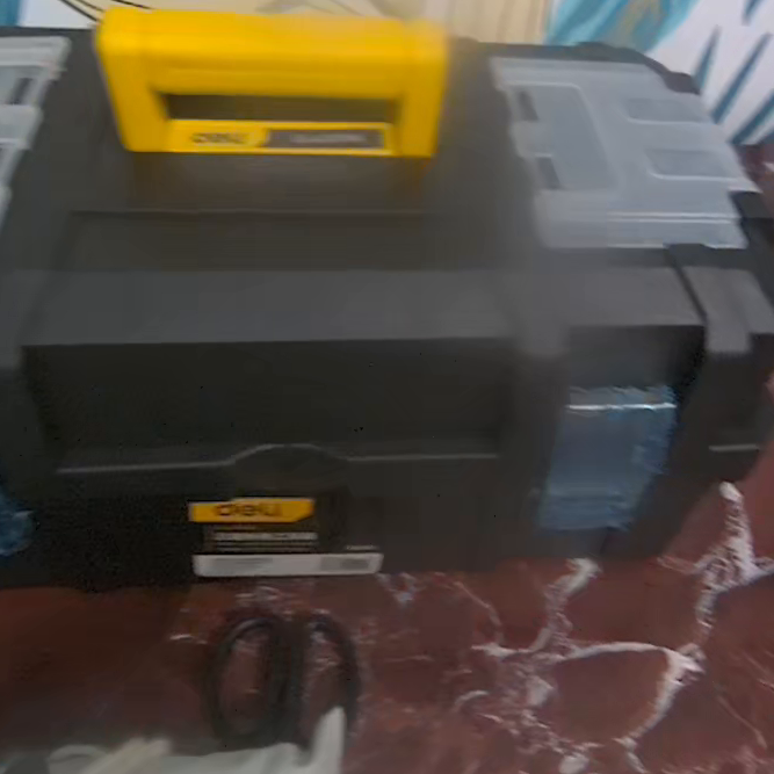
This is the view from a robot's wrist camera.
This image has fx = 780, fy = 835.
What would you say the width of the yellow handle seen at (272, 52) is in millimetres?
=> 51
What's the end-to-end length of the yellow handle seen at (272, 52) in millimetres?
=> 121
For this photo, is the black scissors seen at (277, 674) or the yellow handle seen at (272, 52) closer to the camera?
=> yellow handle
